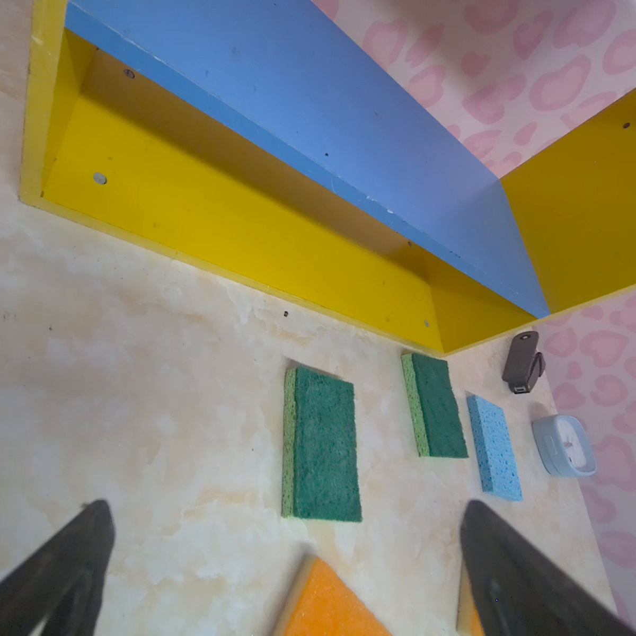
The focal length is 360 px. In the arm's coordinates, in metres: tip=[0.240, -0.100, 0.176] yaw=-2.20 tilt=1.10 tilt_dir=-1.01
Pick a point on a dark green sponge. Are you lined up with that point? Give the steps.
Dark green sponge: at (319, 431)
Where the gripper would land if lowered straight down: (111, 528)
Offset right in the image ≈ 0.153 m
Offset up in the image ≈ 0.070 m
Image right, in the arm's axes = (cos(yaw), sin(yaw)) = (cos(-2.20), sin(-2.20)) = (-0.589, -0.808)
Image up, in the arm's axes = (-sin(yaw), cos(yaw)) = (0.808, -0.589)
Move = offset right × image right + offset up × image up = 0.153 × (-0.589, -0.808) + 0.070 × (0.808, -0.589) = (-0.034, -0.165) m
Target = tip + move = (0.240, -0.100) + (-0.034, -0.165) = (0.206, -0.265) m
Distance to move = √((-0.034)² + (-0.165)²) = 0.168 m
Lined up (within 0.02 m)? 0.168 ≥ 0.02, so no
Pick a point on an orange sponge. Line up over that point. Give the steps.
Orange sponge: at (323, 610)
Where the gripper would land if lowered straight down: (111, 528)
Offset right in the image ≈ 0.148 m
Offset up in the image ≈ -0.048 m
Image right, in the arm's axes = (cos(yaw), sin(yaw)) = (cos(-2.20), sin(-2.20)) = (-0.589, -0.808)
Image up, in the arm's axes = (-sin(yaw), cos(yaw)) = (0.808, -0.589)
Move = offset right × image right + offset up × image up = 0.148 × (-0.589, -0.808) + (-0.048) × (0.808, -0.589) = (-0.126, -0.091) m
Target = tip + move = (0.240, -0.100) + (-0.126, -0.091) = (0.114, -0.191) m
Distance to move = √((-0.126)² + (-0.091)²) = 0.155 m
Already lined up (within 0.02 m)? 0.155 ≥ 0.02, so no
